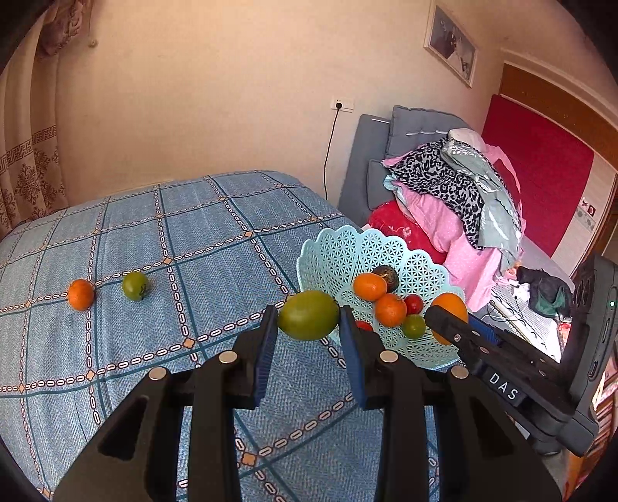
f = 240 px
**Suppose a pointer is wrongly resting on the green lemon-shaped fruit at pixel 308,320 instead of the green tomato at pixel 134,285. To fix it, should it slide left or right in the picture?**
left

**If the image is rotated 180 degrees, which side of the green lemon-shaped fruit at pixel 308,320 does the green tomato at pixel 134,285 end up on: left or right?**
right

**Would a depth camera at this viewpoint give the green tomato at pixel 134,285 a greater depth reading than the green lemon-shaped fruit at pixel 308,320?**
yes

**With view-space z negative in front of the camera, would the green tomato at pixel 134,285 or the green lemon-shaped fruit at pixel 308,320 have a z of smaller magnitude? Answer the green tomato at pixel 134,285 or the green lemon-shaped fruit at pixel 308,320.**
the green lemon-shaped fruit

